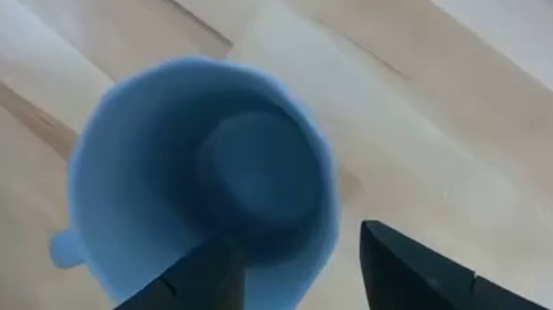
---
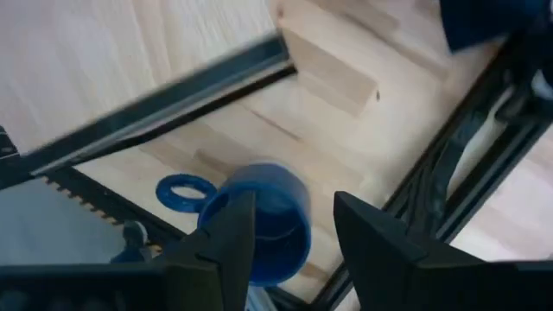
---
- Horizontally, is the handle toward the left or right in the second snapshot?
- Left
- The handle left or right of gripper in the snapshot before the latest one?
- Left
